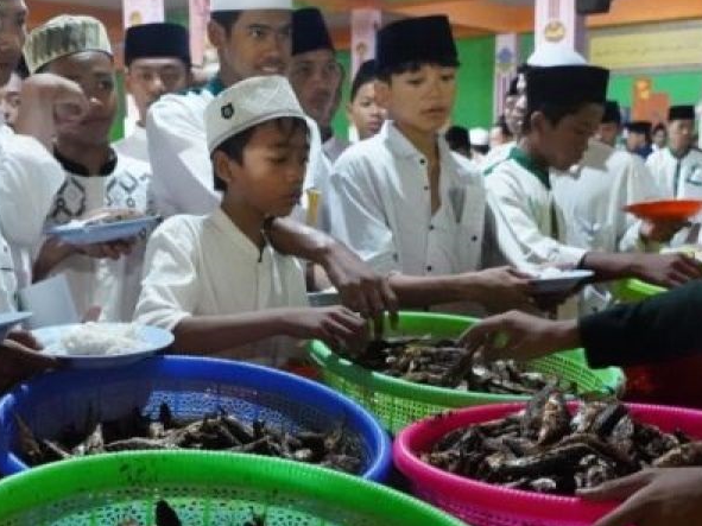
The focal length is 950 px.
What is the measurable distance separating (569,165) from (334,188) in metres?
1.21

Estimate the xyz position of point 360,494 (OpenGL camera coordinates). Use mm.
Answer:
(13, -321, -1296)

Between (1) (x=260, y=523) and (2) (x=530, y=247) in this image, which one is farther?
(2) (x=530, y=247)

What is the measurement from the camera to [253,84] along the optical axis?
2.53 m

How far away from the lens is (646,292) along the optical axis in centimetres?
303

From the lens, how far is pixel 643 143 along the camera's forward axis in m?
13.9

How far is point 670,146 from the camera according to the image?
12.0 metres

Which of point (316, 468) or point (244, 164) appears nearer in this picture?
point (316, 468)

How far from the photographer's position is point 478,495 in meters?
1.32

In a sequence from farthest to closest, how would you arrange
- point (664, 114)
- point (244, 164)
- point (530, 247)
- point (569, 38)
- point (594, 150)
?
point (664, 114) → point (569, 38) → point (594, 150) → point (530, 247) → point (244, 164)

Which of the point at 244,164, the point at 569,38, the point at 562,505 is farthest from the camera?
the point at 569,38

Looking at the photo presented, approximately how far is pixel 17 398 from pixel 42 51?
2.56 m

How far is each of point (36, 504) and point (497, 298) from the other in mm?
1710

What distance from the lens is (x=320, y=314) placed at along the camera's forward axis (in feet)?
7.16

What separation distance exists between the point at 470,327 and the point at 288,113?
2.46 feet

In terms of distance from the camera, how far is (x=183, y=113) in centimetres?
321

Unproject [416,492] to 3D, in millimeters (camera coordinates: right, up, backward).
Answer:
(104, -366, -1497)

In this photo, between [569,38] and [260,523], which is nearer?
[260,523]

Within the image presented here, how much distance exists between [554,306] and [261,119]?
1.02 metres

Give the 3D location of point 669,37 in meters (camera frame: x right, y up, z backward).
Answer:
(6.00, 4.24, -18.77)

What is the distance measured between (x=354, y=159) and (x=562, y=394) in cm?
179

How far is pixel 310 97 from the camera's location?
4.37m

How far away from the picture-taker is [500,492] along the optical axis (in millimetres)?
1305
